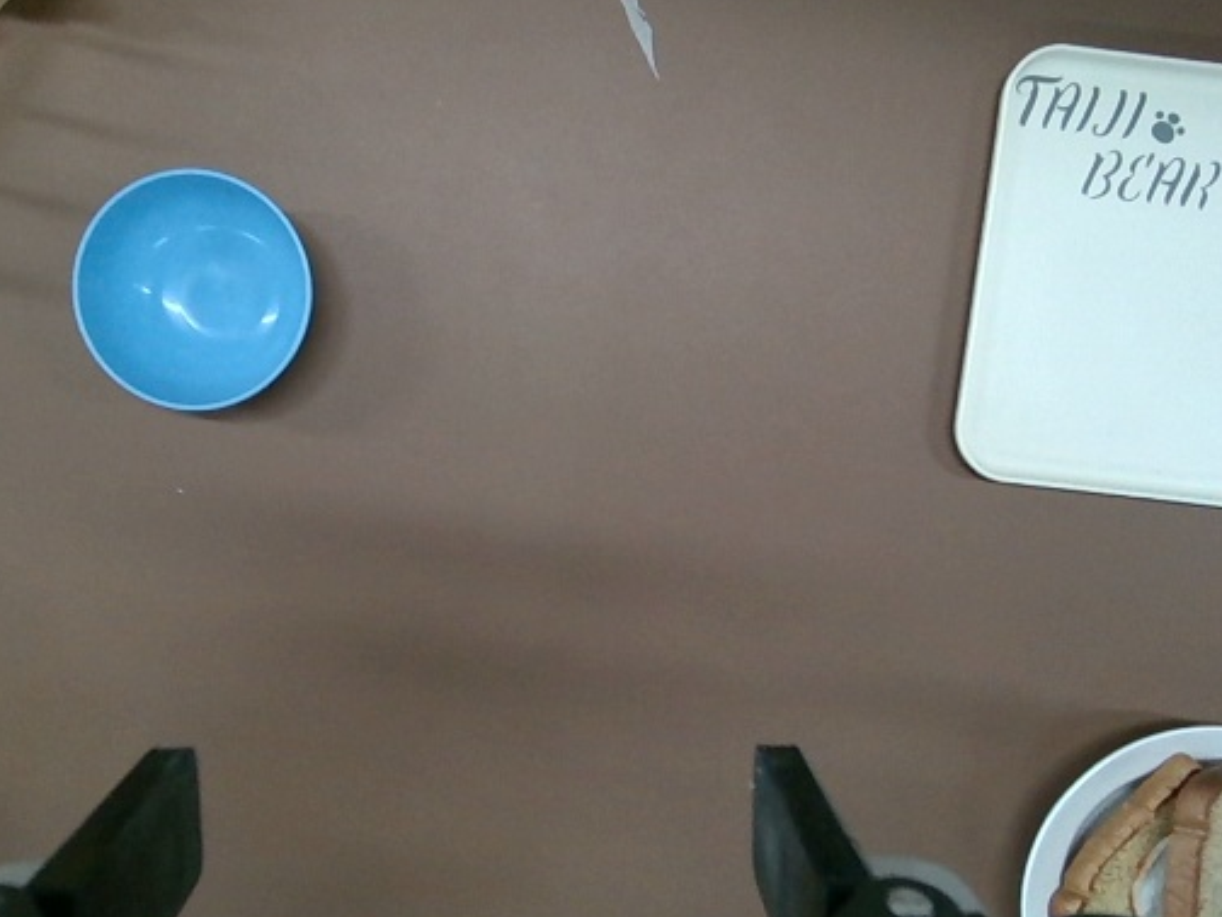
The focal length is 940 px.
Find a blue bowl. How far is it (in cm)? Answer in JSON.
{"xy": [195, 289], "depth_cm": 55.8}
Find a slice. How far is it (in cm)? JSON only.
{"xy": [1099, 884], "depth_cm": 55.6}
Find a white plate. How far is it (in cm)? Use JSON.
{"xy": [1116, 775], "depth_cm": 56.4}
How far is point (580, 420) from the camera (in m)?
0.576
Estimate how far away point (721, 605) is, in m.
0.582
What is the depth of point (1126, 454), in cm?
57.7
